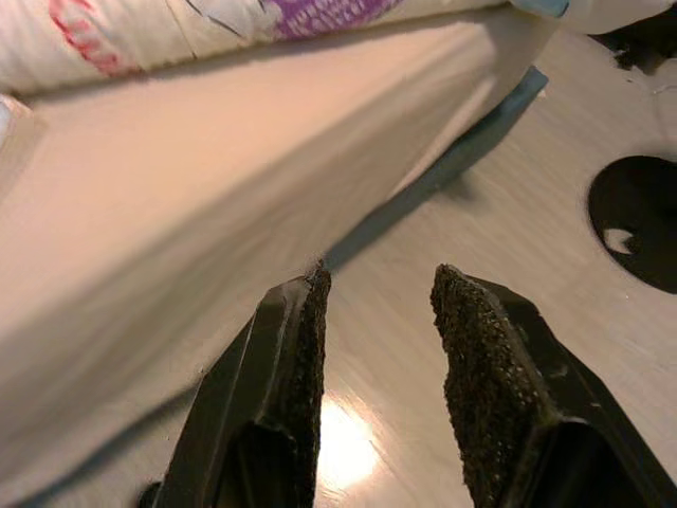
> Does the floor at 508,223 appear deeper in the image than the spot at 276,82? Answer yes or no.
Yes.
> Does the spot at 455,128 appear deeper in the image than the spot at 581,167? Answer yes or no.
No.
> Does the spot at 185,245 appear deeper in the image than the spot at 386,405? Answer yes or no.
No.
> Does the spot at 635,259 appear deeper in the image than the spot at 287,489? Answer yes or no.
Yes.
> What's the 3D distance the spot at 581,167 to the floor at 508,223? Reply in plain English.
Around 22.5 cm.
> How far is the spot at 287,489 to the spot at 455,128? Reply in plain English.
Around 62.6 cm, point to point.
